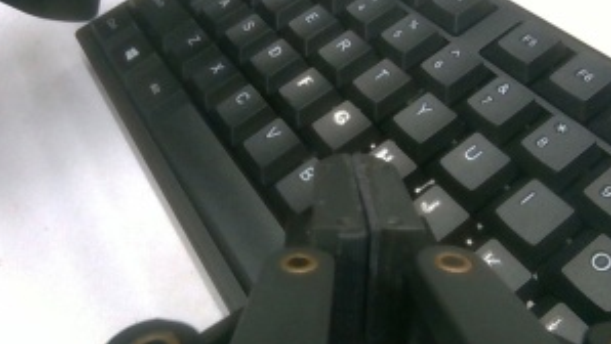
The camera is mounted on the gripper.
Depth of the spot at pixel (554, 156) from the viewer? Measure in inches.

Its depth is about 4.4 inches.

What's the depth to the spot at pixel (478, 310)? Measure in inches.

2.3 inches or so.

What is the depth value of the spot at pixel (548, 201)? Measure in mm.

It's roughly 106 millimeters from the lens.

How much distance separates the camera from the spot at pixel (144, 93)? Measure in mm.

156 millimeters.

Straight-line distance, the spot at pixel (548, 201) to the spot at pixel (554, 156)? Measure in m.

About 0.013 meters.

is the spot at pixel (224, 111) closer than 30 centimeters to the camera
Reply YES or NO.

YES

